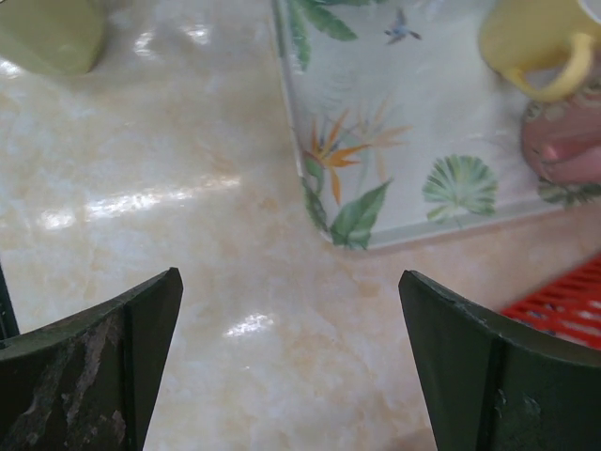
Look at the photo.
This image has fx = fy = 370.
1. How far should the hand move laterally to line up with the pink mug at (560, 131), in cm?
20.5 centimeters right
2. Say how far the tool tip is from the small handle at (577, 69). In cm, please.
22.9 centimeters
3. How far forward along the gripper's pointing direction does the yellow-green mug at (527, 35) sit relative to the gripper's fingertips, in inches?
7.5 inches
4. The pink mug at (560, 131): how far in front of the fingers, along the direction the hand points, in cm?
15.7 centimeters
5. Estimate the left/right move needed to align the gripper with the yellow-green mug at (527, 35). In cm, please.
16.5 centimeters right
